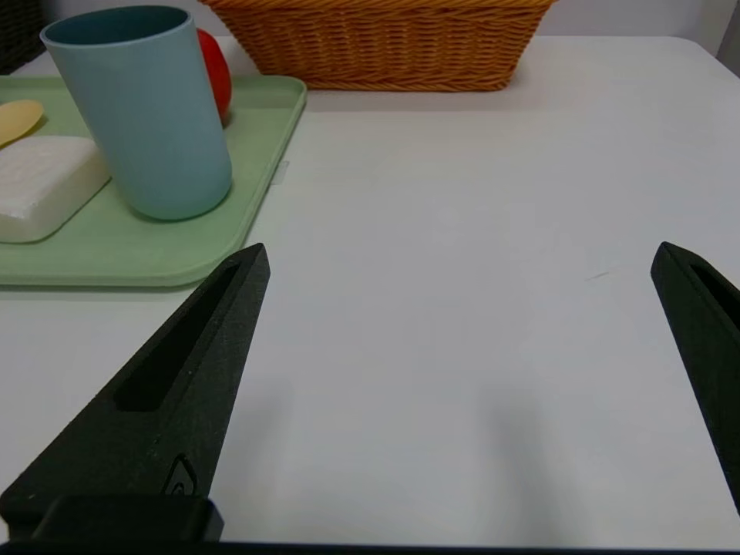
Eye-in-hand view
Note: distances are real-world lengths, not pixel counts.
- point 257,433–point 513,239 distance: 6.6 inches
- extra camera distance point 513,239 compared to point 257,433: 3.0 inches
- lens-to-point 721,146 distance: 13.3 inches
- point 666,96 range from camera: 15.7 inches
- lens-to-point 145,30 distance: 11.4 inches
